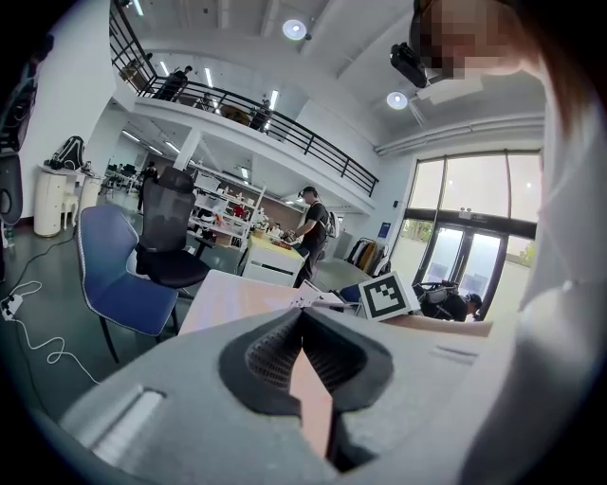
(1) I'm trying to figure out if the spot at (x=285, y=204) or the spot at (x=335, y=263) is closer to the camera. Which?
A) the spot at (x=285, y=204) B) the spot at (x=335, y=263)
Solution: B)
(2) So how far is the spot at (x=285, y=204) from the spot at (x=406, y=149)?
A) 5.72 metres B) 3.20 metres
Solution: A)
(3) From the camera, how far is the spot at (x=190, y=328)?
A) 0.12 metres B) 0.25 metres C) 0.03 metres D) 0.06 metres
Solution: B)
(4) please estimate depth for the spot at (x=266, y=194)
A) 13.30 metres B) 7.27 metres
Solution: B)
(5) Verify: the spot at (x=406, y=149) has smaller depth from the camera than the spot at (x=245, y=311).
A) Yes B) No
Solution: B)
